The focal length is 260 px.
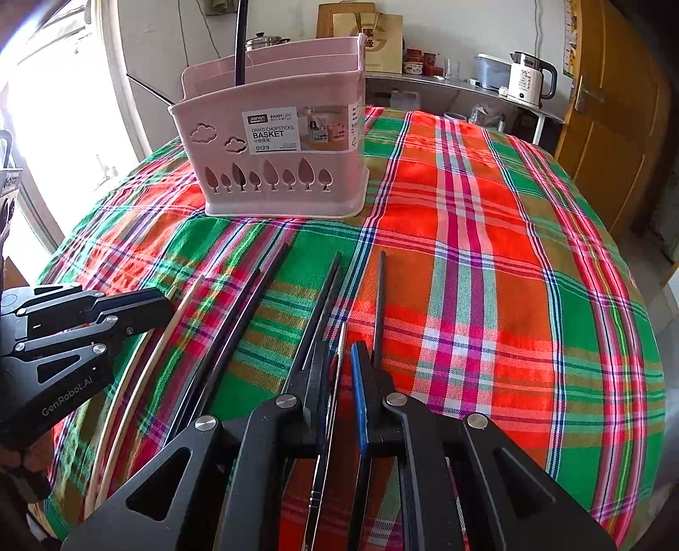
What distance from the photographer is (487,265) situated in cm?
15.5

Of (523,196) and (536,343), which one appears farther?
(523,196)

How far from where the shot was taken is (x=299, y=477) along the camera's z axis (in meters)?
0.09

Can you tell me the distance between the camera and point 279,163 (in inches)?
6.71

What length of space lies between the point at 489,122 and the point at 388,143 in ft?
3.91

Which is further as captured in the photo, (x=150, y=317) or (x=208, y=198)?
(x=208, y=198)

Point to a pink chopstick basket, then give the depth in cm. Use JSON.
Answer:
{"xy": [276, 156], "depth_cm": 16.6}

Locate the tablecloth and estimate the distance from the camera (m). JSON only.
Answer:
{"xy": [487, 276], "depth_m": 0.150}

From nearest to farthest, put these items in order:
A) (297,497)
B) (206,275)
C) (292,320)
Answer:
(297,497) → (292,320) → (206,275)

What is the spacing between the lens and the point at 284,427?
0.07 metres

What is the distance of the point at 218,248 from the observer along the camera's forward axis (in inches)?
7.22

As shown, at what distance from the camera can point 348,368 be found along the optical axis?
123 millimetres

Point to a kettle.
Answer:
(530, 80)

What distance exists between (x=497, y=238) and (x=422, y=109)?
1355 mm

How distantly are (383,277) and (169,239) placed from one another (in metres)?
0.18

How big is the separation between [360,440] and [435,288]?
0.11m

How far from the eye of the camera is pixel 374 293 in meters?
0.15

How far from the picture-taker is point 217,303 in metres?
0.15

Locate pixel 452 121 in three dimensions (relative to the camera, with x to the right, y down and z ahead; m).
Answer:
(0.209, -0.297, 0.373)

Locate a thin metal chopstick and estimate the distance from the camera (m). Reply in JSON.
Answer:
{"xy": [339, 360], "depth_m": 0.126}

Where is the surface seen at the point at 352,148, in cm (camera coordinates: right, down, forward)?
(1.0, -9.2, 16.0)
